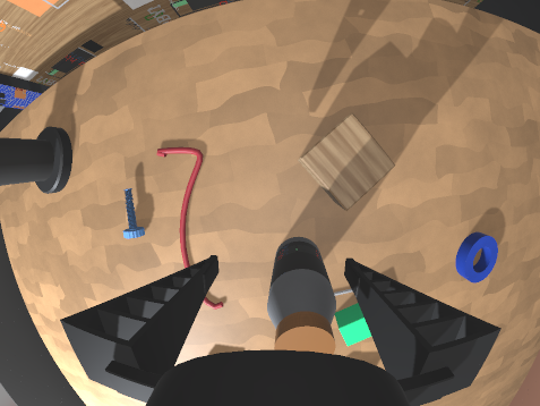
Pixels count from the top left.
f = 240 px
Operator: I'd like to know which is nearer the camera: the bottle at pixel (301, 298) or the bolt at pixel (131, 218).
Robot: the bottle
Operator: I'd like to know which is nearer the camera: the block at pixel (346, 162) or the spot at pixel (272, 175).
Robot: the block at pixel (346, 162)
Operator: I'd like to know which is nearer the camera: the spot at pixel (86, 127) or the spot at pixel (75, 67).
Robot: the spot at pixel (86, 127)
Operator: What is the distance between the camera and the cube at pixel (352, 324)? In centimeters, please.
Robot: about 20.4 cm
